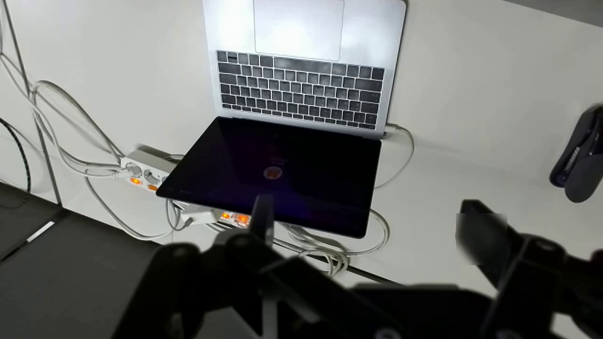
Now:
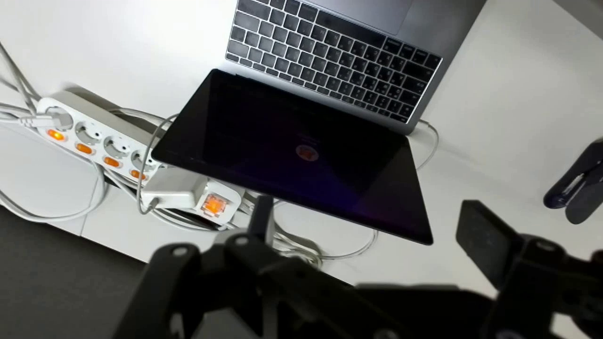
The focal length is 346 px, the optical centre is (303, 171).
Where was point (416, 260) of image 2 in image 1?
[437, 251]
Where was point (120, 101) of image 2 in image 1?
[169, 150]
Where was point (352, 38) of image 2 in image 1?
[305, 71]
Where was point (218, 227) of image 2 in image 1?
hidden
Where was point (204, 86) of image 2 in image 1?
[207, 131]
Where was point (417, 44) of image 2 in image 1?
[359, 63]
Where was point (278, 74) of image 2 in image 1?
[261, 111]
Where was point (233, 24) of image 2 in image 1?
[220, 83]
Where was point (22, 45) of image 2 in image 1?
[108, 125]
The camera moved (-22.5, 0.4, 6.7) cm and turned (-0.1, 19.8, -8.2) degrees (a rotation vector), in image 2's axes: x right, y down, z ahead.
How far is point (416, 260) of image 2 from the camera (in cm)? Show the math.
Same point in image 1: (437, 251)
Lens distortion: small
With the camera's turn undone = (437, 251) rotated by (0.1, -19.8, 8.2) degrees = (300, 254)
Disparity in x = 300 − 416 = -116 px
Pixels from centre = 300 − 303 = -3 px
Depth = (focal length × move right − pixels from centre × move ahead) / disparity = (346 × (-22.5) − (-3) × 6.7) / (-116) = (-7785 − (-20.1)) / (-116) = -7764.9 / (-116) = 66.9 cm
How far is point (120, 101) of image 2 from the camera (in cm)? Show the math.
Same point in image 1: (169, 150)
Lens distortion: small
With the camera's turn undone = (169, 150) rotated by (0.1, -19.8, 8.2) degrees = (9, 111)
Disparity in x = 9 − 120 = -111 px
Pixels from centre = 9 − 303 = -294 px
Depth = (focal length × move right − pixels from centre × move ahead) / disparity = (346 × (-22.5) − (-294) × 6.7) / (-111) = (-7785 − (-1969.8)) / (-111) = -5815.2 / (-111) = 52.4 cm
